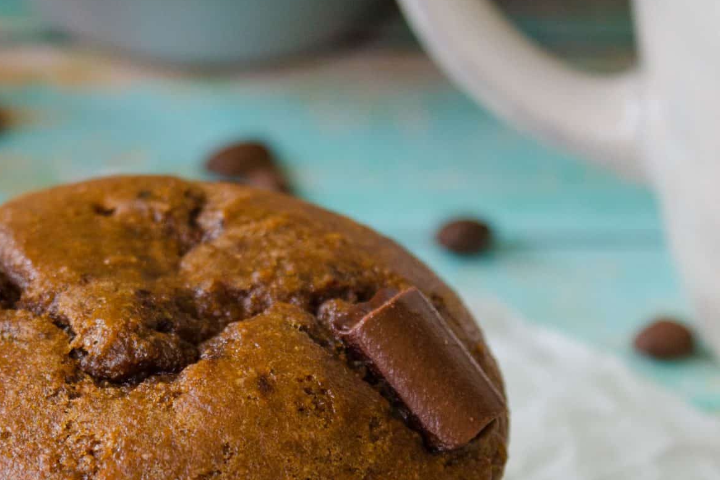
Input: wondering how long the chocolate chip in muffin near x=420, y=364 is
Tell me briefly.
Output: Taking its longest dimension, the chocolate chip in muffin near x=420, y=364 measures about 2.2 cm.
